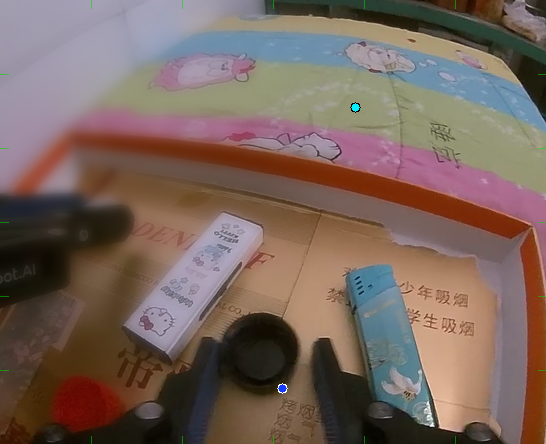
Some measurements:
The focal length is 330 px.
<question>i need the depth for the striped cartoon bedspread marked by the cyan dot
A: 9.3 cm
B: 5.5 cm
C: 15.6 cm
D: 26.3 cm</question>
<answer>D</answer>
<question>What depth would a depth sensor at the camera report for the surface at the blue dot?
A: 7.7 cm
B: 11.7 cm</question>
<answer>B</answer>
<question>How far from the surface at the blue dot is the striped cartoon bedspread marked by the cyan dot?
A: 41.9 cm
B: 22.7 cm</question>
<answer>B</answer>
